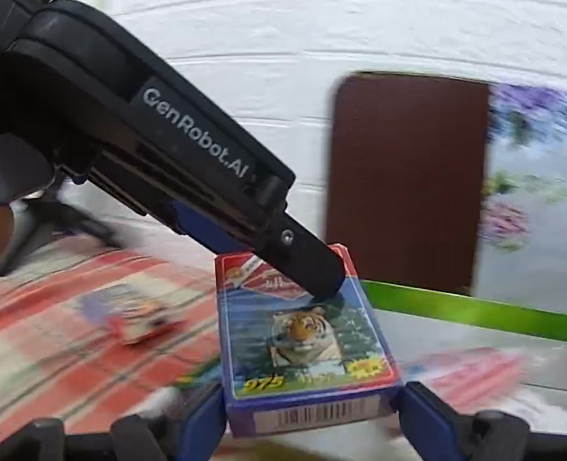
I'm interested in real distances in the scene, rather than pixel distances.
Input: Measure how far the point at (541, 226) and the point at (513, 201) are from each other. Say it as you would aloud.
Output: Three centimetres.
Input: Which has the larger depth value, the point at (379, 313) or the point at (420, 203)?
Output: The point at (420, 203).
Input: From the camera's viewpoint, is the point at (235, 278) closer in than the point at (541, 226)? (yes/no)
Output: Yes.
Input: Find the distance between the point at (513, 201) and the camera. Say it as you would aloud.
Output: Forty centimetres.
